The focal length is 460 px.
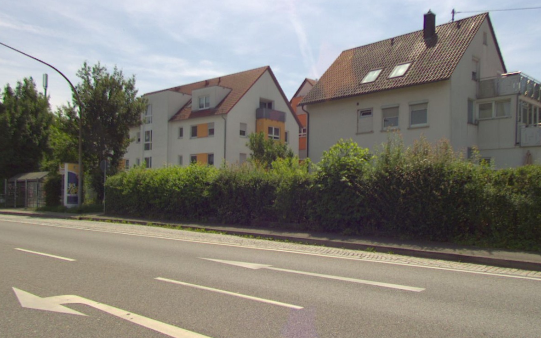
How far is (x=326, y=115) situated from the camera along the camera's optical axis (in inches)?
1246

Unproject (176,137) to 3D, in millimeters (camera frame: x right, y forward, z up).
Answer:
(-9545, 46444, 3131)

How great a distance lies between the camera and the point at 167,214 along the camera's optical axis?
2112 centimetres

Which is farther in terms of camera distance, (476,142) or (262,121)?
(262,121)

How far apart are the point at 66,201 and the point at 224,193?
54.3 feet

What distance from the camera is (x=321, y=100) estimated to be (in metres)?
31.2

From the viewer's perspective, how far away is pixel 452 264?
882cm

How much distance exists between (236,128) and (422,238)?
106ft

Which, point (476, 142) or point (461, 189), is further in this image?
point (476, 142)

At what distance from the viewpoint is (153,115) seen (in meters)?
48.2

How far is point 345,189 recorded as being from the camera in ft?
42.6

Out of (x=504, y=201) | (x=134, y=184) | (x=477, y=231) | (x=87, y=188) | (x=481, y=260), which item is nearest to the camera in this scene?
(x=481, y=260)

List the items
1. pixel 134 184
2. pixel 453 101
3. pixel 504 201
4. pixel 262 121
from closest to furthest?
pixel 504 201 → pixel 134 184 → pixel 453 101 → pixel 262 121

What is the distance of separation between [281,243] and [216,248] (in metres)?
2.20

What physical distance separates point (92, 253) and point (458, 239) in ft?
28.0

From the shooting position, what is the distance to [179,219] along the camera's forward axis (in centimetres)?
2010

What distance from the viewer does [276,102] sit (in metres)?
47.2

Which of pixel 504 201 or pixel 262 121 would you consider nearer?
pixel 504 201

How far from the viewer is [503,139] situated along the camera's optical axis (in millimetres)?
26284

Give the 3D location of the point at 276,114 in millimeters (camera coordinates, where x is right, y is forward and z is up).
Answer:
(594, 45528, 5211)

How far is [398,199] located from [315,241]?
239 centimetres

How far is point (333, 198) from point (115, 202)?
49.5 feet

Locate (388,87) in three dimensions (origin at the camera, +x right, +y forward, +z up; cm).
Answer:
(707, 2768, 477)
